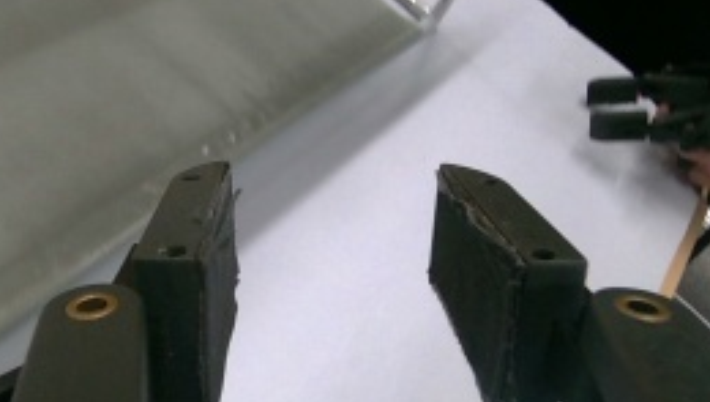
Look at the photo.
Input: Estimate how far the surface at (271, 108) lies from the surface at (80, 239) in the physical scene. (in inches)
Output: Estimated: 6.0 in.
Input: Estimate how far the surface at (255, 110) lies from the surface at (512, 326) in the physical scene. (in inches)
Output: Estimated: 12.6 in.
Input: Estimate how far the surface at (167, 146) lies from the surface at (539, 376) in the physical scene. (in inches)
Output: Estimated: 11.5 in.
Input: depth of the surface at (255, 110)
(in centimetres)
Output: Roughly 38.1 cm from the viewpoint.
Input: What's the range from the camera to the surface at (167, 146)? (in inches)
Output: 13.4 in.
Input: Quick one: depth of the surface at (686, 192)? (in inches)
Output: Approximately 21.3 in.
